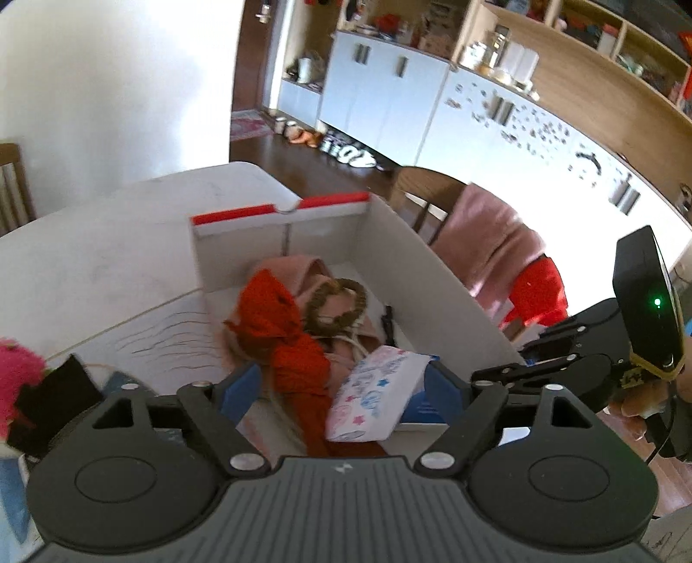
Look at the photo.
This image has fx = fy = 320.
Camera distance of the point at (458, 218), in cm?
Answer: The depth is 64.5 centimetres.
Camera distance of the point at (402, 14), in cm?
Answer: The depth is 175.9 centimetres.
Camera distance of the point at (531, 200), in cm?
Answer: The depth is 151.0 centimetres.
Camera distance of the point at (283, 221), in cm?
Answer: The depth is 33.2 centimetres.
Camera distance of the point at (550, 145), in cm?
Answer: The depth is 130.1 centimetres.
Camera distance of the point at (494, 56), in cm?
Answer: The depth is 144.7 centimetres.
